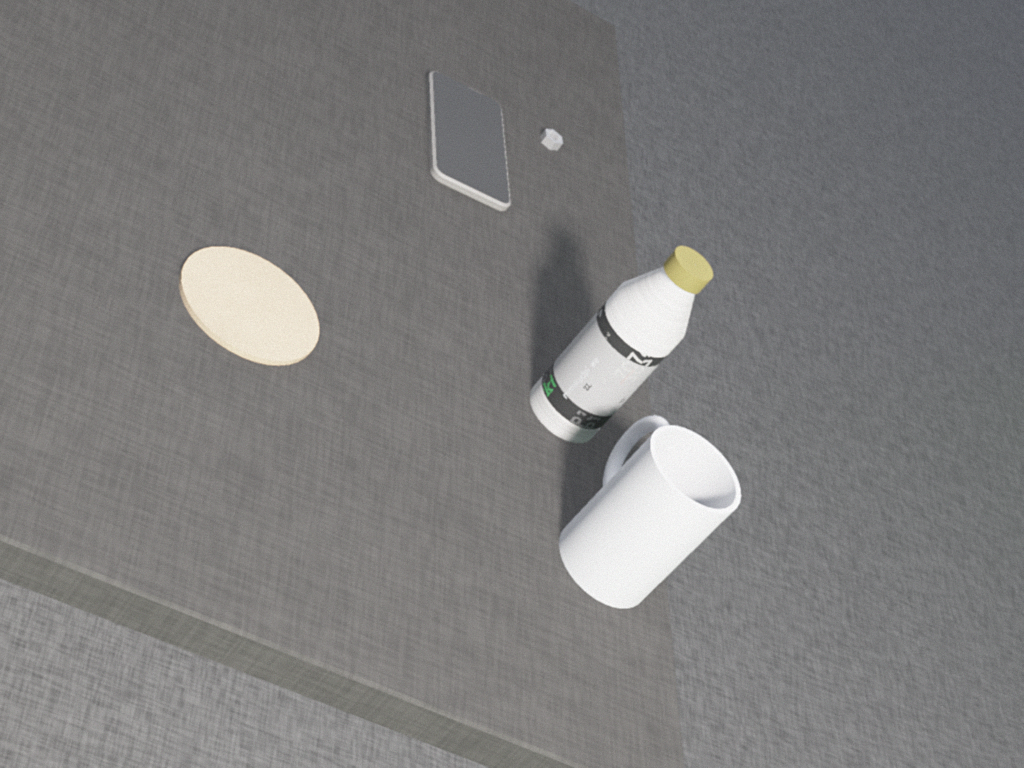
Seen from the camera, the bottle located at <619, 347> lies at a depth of 115.1 centimeters.
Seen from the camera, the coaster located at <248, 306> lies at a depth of 109.7 centimeters.
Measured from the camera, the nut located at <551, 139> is 146.0 centimeters away.
